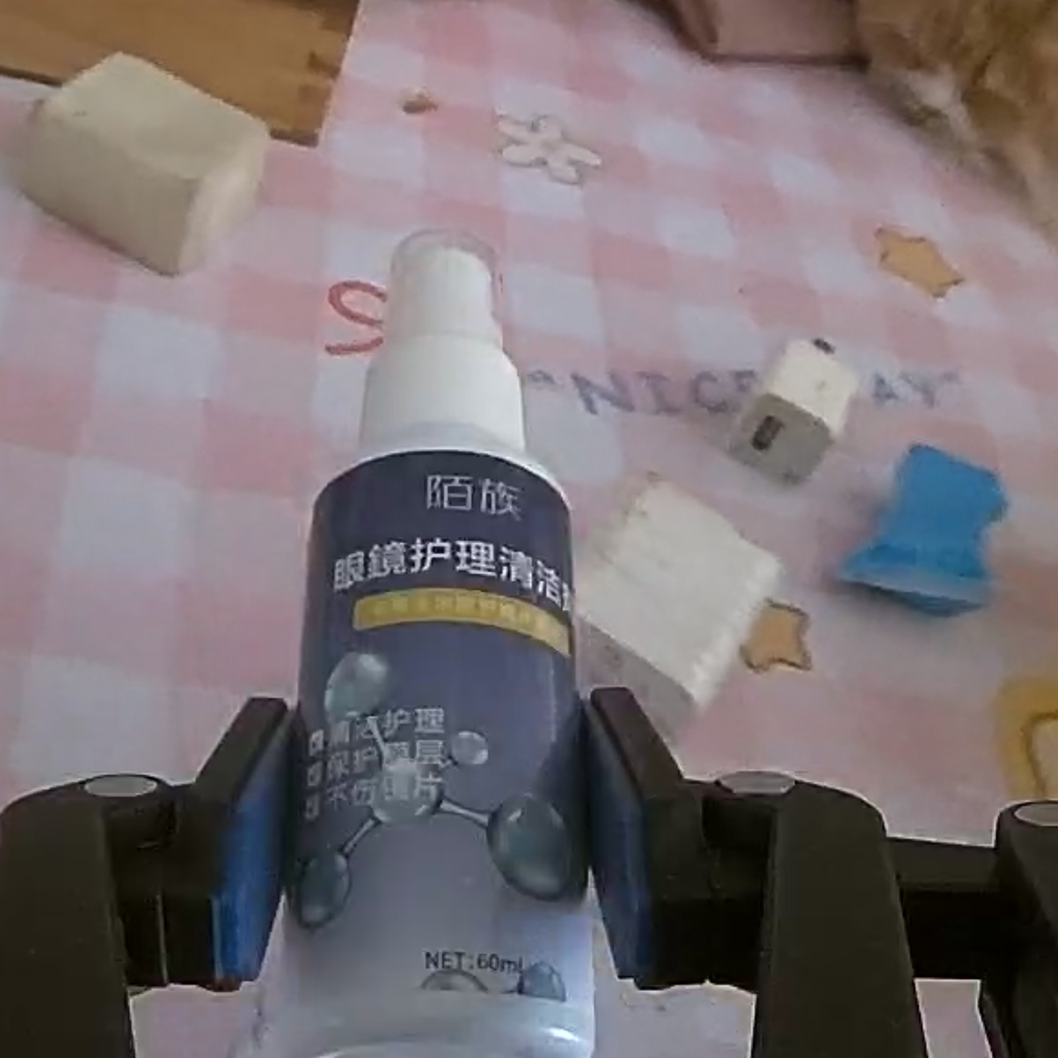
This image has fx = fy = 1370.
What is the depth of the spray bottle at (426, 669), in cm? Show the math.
Physical span ≈ 2.9 cm
Endpoints: (299, 654), (582, 689)
Apparent span = √((582 - 299)² + (689 - 654)²) = 285 px
Depth = focal length · physical span / apparent span = 1370 · 2.9 / 285 = 13.9 cm
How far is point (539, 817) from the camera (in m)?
0.124
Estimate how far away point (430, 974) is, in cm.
11.4
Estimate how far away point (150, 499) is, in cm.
29.1
